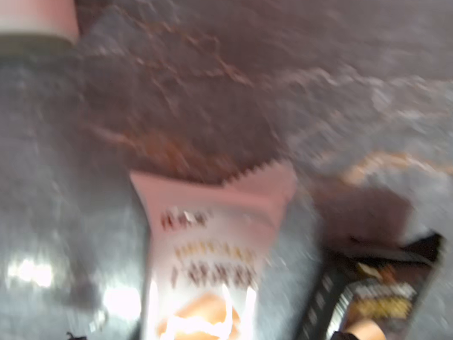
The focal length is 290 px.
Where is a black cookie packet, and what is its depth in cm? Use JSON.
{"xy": [371, 283], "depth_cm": 10.5}
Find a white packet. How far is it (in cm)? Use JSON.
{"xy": [215, 226], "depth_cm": 9.0}
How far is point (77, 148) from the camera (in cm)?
9.0
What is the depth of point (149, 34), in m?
0.09
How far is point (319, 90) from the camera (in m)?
0.10
